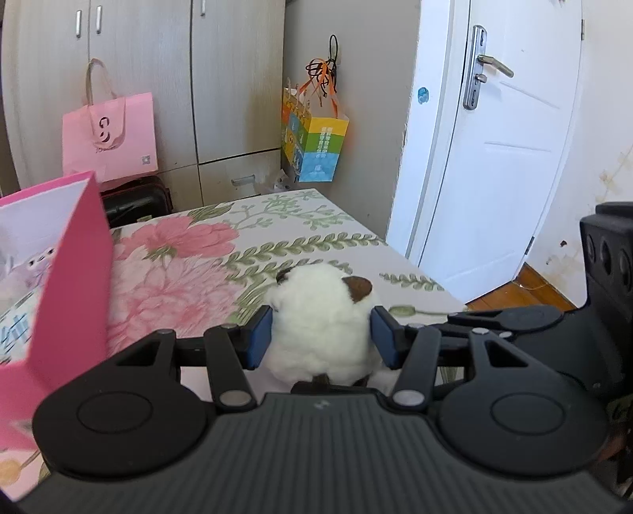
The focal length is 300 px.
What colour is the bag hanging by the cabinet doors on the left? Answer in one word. Pink
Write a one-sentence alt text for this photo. A robot gripper holds a small fluffy toy over a table with a flowery cover, with cabinets and a door in the background.
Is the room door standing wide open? No, the door isn't wide open.
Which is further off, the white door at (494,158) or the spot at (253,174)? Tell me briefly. That's the spot at (253,174).
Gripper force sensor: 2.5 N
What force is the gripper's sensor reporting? 2.5 N
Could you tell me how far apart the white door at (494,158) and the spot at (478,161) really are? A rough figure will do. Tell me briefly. approx 3in
